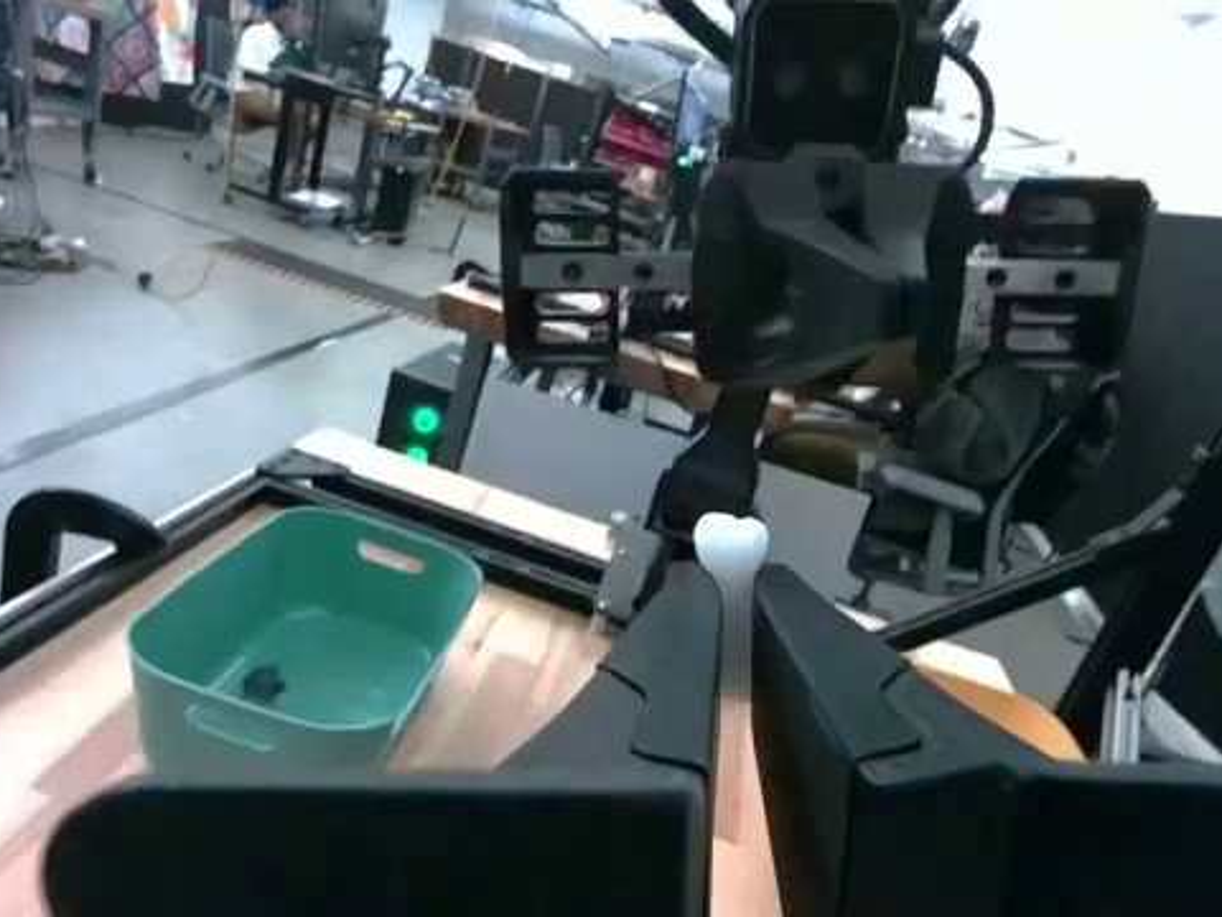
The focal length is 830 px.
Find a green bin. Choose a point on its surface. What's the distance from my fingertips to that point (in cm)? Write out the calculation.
Where the fingertips would meet: pixel (733, 609), depth ≈ 11.0 cm
Green bin: pixel (291, 645), depth ≈ 55.2 cm
Ahead = object depth - fingertip depth = 55.2 - 11.0 = 44.2 cm
Right of the fingertips ≈ -25.6 cm
Down from the fingertips ≈ 10.2 cm
Total distance = √(ahead² + right² + down²) = √(44.2² + (-25.6)² + 10.2²) = 52.1 cm
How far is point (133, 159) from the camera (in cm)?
577.7
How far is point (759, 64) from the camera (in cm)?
24.2
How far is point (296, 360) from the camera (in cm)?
356.8
